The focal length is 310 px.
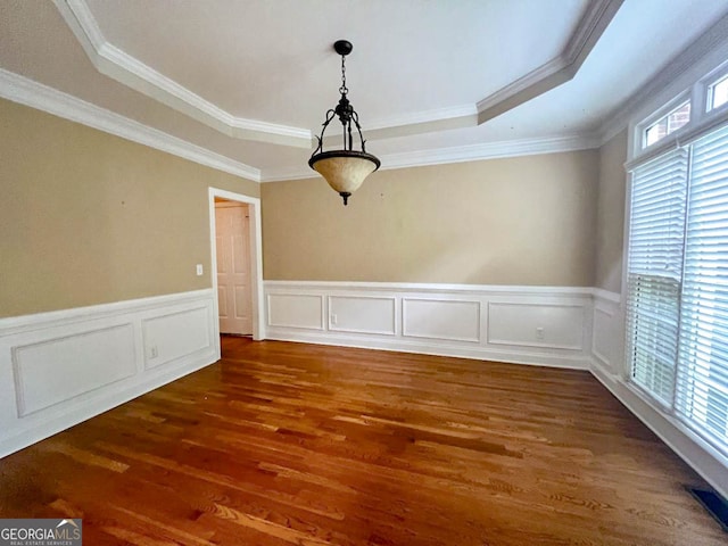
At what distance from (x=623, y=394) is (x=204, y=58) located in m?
4.40

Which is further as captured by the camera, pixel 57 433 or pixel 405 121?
pixel 405 121

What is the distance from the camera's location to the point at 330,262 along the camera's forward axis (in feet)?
15.0

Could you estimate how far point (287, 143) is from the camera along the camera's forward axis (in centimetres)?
359

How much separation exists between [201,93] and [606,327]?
14.7 feet

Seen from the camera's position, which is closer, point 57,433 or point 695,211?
point 695,211

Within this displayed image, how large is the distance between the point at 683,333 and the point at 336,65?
305 cm

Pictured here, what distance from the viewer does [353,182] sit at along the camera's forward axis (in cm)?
218

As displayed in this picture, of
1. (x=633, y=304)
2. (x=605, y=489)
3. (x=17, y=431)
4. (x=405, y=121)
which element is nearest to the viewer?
(x=605, y=489)

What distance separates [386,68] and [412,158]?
1621 mm

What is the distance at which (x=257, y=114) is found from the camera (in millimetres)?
3207

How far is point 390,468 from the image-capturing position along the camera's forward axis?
6.44 feet

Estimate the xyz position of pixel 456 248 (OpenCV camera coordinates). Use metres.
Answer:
(1.17, -0.31, 3.93)

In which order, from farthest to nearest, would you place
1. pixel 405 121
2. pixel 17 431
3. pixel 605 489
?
pixel 405 121, pixel 17 431, pixel 605 489

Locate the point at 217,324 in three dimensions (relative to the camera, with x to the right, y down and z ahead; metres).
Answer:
(-1.90, 0.67, 4.04)

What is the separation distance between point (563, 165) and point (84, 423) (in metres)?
5.23

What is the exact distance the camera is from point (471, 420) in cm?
252

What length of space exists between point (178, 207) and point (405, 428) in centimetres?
327

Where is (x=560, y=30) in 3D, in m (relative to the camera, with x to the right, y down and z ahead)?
(1.26, -1.56, 2.00)

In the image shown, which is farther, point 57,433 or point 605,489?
point 57,433

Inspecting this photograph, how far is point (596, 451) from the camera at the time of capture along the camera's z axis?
83.5 inches

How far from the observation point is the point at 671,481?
1.83 meters

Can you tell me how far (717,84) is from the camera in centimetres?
185
